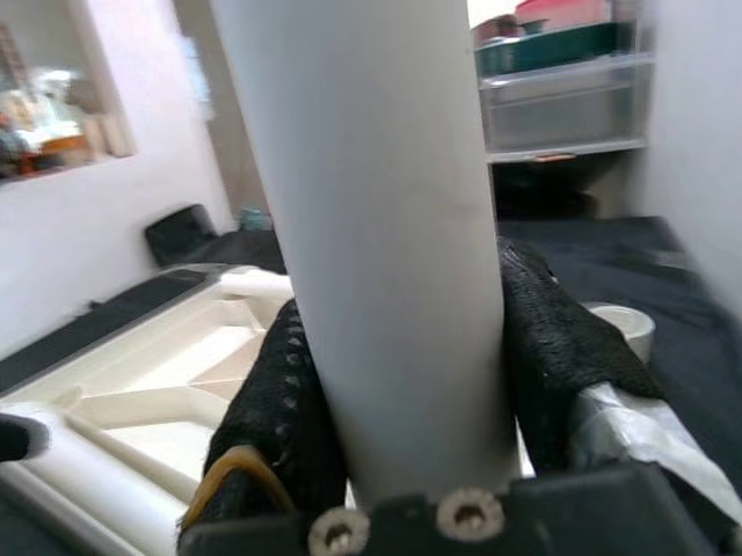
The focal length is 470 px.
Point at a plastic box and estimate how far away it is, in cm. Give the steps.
Position in the image: (575, 109)
Edge pixels: (564, 67), (575, 153)
Apparent size = √((575 − 564)² + (153 − 67)²) = 87 px
Physical size ≈ 16.2 cm
Distance from the camera = focal length × physical size ÷ apparent size = 470 × 16.2 ÷ 87 = 87.5 cm
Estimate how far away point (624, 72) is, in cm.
84.6
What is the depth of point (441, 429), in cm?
6.8
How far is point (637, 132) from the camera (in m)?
0.80
